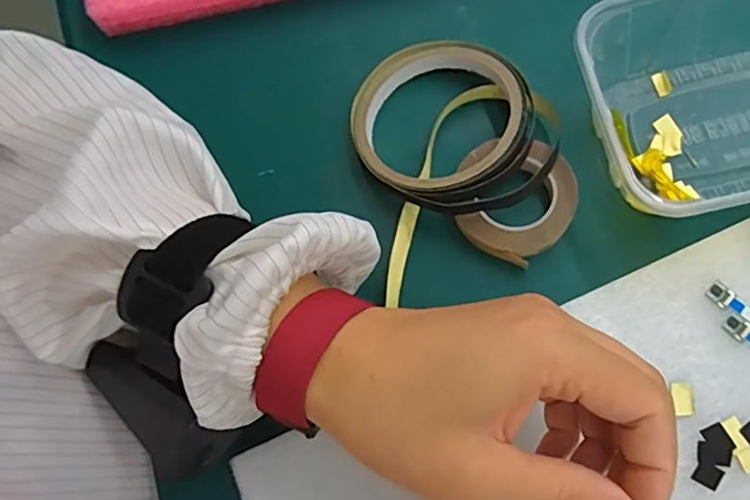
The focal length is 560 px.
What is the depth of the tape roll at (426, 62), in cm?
29.9
